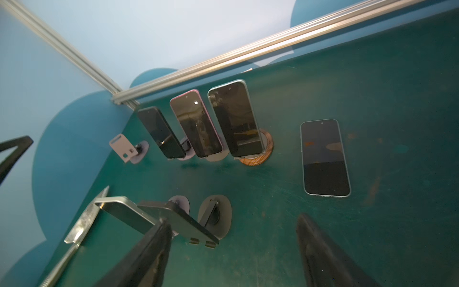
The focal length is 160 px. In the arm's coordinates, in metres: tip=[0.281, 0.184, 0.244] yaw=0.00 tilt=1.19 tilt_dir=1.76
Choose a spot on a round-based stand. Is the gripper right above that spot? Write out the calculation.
Round-based stand: pixel (215, 214)
Spot straight below the gripper: (290, 252)
Offset right in the picture ≈ -0.137 m
Offset up in the picture ≈ 0.065 m
Picture right, in the arm's axes = (cos(yaw), sin(yaw)) = (cos(0.00), sin(0.00)) = (1.000, 0.000)
Picture up, in the arm's axes = (-sin(yaw), cos(yaw)) = (0.000, 1.000)
Move = offset right × picture right + offset up × picture up = -0.137 × (1.000, 0.000) + 0.065 × (0.000, 1.000) = (-0.137, 0.065) m
New position = tip + move = (0.281, 0.184) + (-0.137, 0.065) = (0.144, 0.249) m
Distance to move = √((-0.137)² + 0.065²) = 0.152 m
Lined up (within 0.02 m)? 0.152 ≥ 0.02, so no
